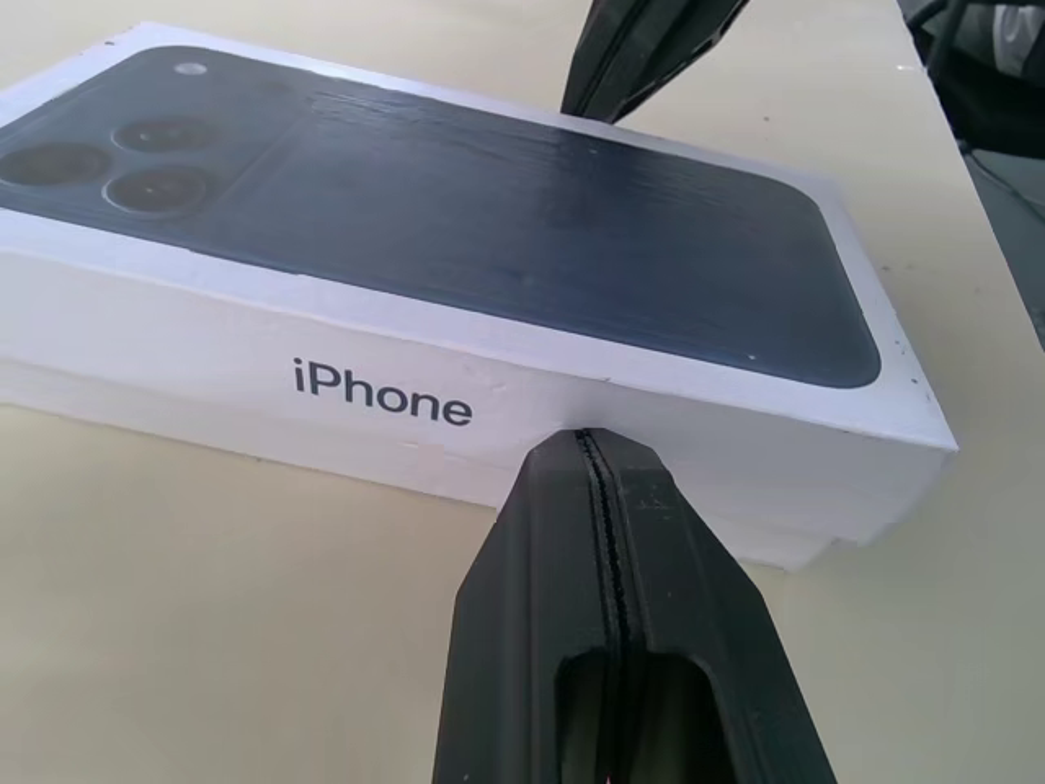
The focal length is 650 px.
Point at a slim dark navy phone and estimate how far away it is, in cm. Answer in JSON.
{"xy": [216, 154], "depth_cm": 11.9}
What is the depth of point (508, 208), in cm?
12.1
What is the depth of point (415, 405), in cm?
10.0
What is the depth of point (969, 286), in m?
0.205
